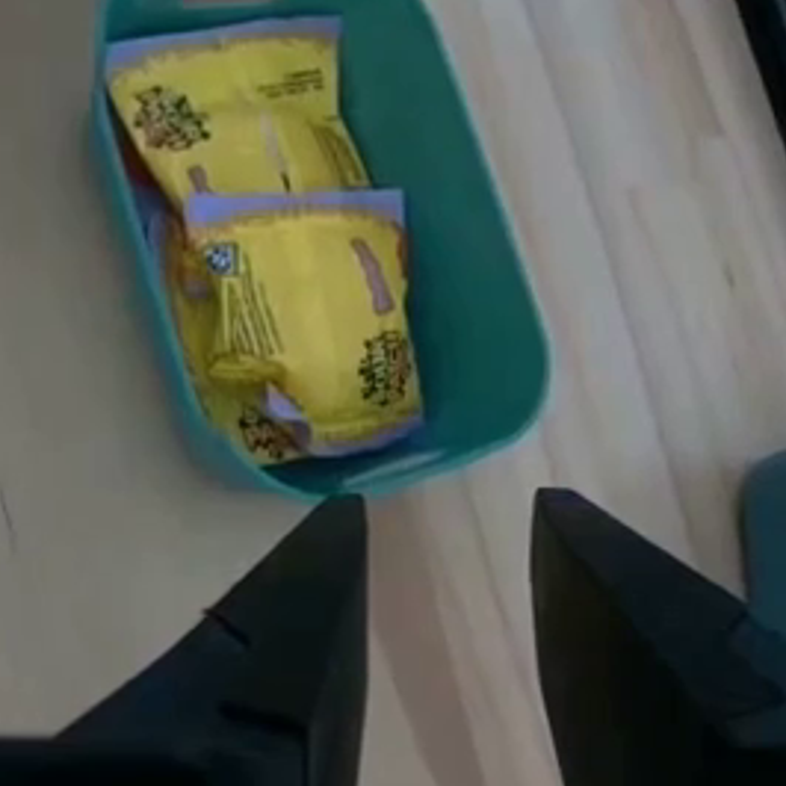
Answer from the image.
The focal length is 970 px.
Between the teal bin at (480,338) and the yellow candy packet at (223,93), the distance is 10.8 cm.
For the yellow candy packet at (223,93), the width is 5.3 cm.
In camera coordinates, the teal bin at (480,338) has a depth of 29.8 cm.
